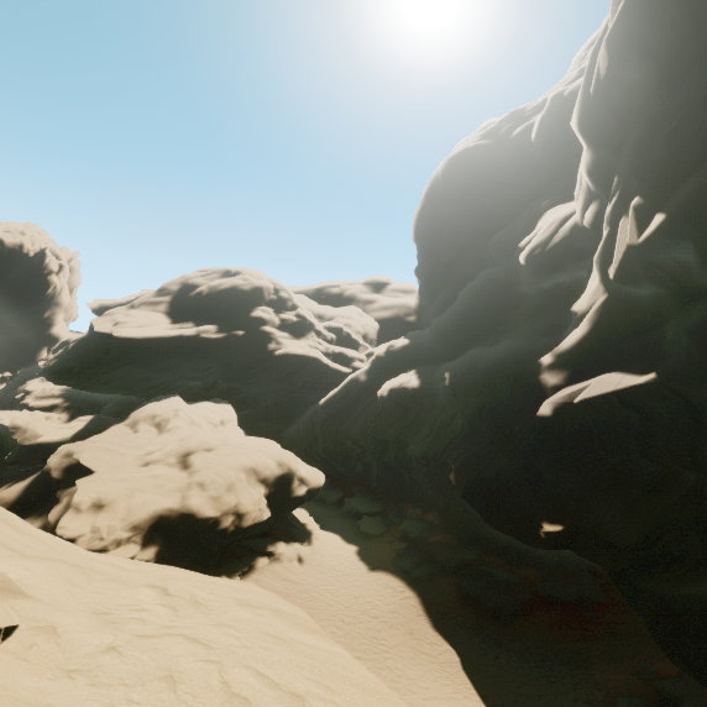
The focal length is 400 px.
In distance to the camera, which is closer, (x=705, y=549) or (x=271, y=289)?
(x=705, y=549)

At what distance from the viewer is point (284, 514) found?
102ft

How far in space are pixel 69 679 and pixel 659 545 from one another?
18997 millimetres

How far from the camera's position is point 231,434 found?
3445 centimetres

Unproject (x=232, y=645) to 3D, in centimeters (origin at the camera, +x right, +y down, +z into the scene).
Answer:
(-142, 343, 468)

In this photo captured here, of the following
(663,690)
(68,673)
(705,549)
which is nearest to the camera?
(68,673)

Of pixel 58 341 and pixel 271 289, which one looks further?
pixel 58 341

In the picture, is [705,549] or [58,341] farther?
[58,341]

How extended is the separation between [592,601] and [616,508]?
9688mm

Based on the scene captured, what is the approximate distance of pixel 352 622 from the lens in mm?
21017

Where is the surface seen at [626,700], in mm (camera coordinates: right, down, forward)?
(11372, 14475, 16996)

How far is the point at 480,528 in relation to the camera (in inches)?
1118

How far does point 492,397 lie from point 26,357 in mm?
75470

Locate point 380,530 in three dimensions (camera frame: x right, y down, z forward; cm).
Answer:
(220, 1484, 3345)

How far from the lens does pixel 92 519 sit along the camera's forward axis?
68.6 feet

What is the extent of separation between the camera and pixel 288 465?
29644 millimetres

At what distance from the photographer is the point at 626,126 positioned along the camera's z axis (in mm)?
18708

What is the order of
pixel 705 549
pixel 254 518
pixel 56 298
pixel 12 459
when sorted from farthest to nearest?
pixel 56 298, pixel 12 459, pixel 254 518, pixel 705 549

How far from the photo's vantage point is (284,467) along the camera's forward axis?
96.0ft

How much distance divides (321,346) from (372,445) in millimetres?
19149

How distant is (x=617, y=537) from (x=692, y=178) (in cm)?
1341

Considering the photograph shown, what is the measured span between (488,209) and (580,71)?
23.1 m

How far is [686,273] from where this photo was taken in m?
15.6
